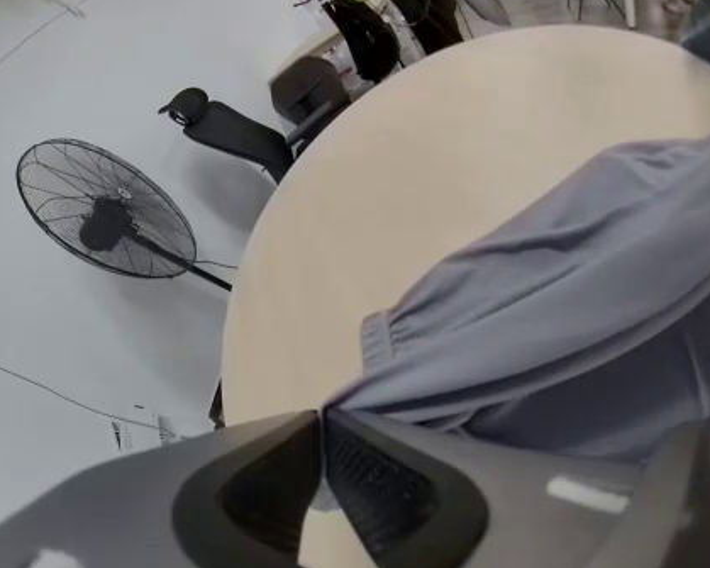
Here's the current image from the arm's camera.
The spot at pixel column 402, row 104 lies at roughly 46.0 cm from the camera.
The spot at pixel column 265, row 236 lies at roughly 49.9 cm from the camera.
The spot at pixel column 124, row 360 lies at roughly 89.7 cm from the camera.
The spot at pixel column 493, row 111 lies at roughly 33.5 cm from the camera.
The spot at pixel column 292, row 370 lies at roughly 31.2 cm from the camera.
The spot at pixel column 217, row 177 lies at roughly 138.1 cm from the camera.
